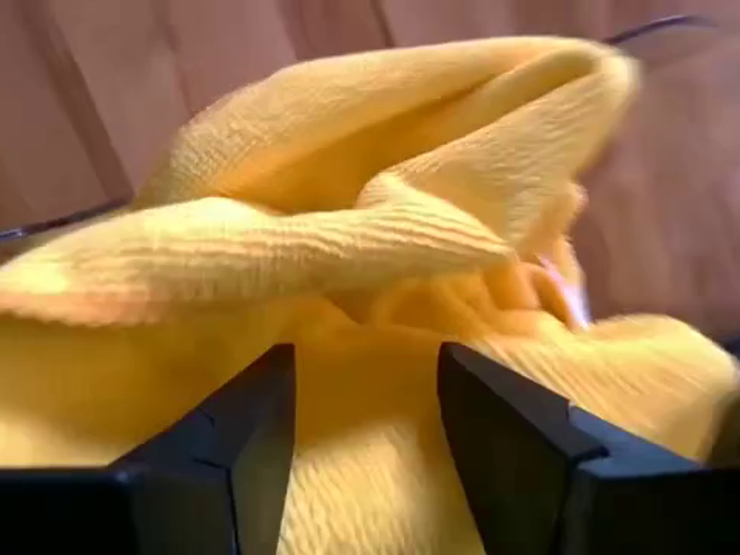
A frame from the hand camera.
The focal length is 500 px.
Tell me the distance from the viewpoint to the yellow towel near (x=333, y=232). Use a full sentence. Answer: The z-distance from the camera to the yellow towel near (x=333, y=232) is 94 millimetres.
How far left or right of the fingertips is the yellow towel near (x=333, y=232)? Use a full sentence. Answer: The side offset from the fingertips to the yellow towel near (x=333, y=232) works out to 9 millimetres left.
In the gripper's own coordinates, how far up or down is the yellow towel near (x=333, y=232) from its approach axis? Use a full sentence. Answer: The gripper's vertical error to the yellow towel near (x=333, y=232), expressed in its own frame, is 31 millimetres up.
